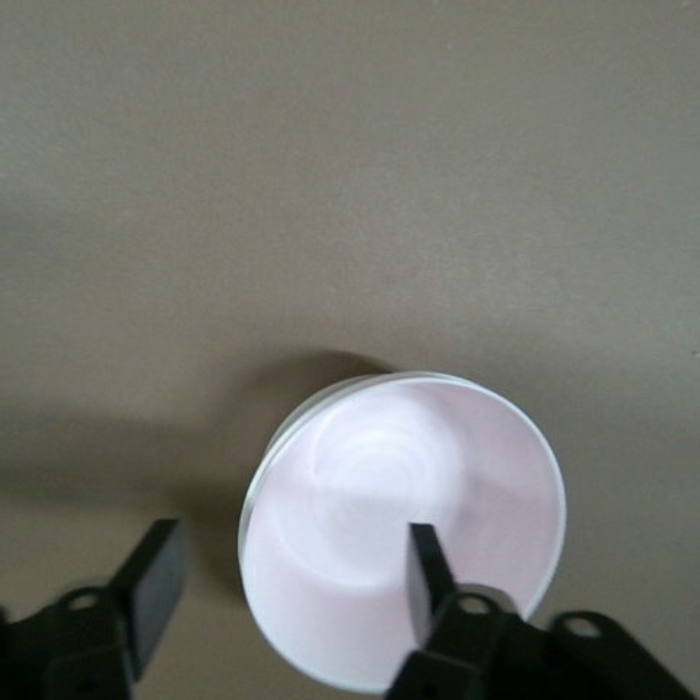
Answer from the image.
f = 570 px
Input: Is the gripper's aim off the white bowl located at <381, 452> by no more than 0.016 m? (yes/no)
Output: no
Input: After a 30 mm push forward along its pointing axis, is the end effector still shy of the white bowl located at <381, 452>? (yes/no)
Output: yes
